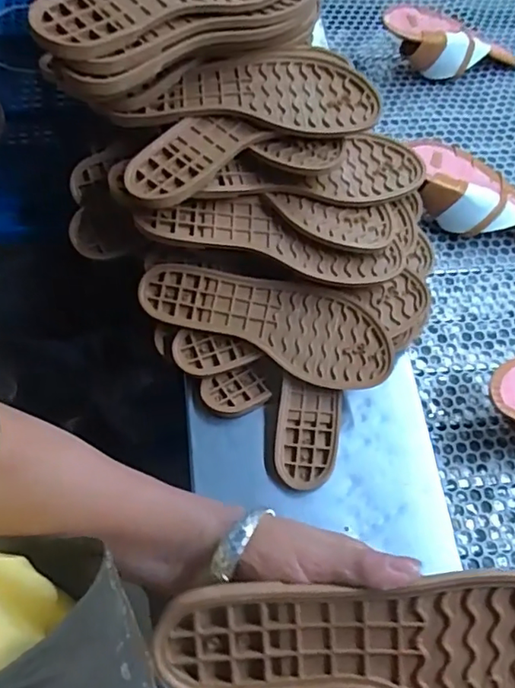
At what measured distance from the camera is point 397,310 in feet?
1.762

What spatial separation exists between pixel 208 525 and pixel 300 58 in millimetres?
439

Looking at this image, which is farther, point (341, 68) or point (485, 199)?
point (485, 199)

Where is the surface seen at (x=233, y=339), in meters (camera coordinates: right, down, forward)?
(-0.023, -0.004, 0.546)

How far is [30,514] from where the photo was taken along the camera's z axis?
12.54 inches

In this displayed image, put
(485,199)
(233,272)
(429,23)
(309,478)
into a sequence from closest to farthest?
(309,478), (233,272), (485,199), (429,23)

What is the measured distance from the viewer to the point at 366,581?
0.263 meters

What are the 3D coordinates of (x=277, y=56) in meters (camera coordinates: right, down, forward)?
(0.020, -0.266, 0.538)

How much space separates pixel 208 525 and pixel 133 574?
51 millimetres

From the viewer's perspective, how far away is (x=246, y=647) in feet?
0.914

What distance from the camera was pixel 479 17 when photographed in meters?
0.883

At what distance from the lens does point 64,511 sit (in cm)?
31.7

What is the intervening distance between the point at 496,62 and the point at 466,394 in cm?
52.6

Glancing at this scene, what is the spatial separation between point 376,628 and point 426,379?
36.7 cm

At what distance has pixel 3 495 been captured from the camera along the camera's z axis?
31.9 cm

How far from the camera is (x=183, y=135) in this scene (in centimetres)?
51.4

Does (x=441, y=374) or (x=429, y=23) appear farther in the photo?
(x=429, y=23)

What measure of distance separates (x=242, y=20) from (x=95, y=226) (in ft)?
0.752

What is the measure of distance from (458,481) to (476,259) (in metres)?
0.283

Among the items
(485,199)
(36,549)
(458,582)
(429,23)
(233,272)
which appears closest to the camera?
(458,582)

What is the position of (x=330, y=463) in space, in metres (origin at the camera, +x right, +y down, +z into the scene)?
(0.069, 0.112, 0.505)

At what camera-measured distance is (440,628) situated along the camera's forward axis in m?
0.265
